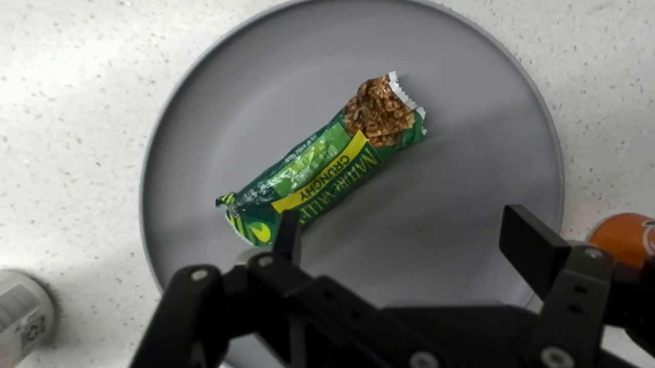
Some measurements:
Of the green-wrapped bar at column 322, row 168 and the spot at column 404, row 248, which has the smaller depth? the green-wrapped bar at column 322, row 168
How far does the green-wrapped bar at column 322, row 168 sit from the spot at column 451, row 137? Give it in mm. 91 mm
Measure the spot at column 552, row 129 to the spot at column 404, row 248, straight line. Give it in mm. 120 mm
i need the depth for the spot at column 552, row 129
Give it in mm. 235 mm
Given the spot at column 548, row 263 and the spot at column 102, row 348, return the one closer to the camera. the spot at column 548, row 263
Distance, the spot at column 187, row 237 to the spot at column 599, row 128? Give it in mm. 283 mm
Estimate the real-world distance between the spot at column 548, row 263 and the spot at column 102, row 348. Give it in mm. 276 mm
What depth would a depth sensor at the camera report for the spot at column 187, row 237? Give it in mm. 237 mm
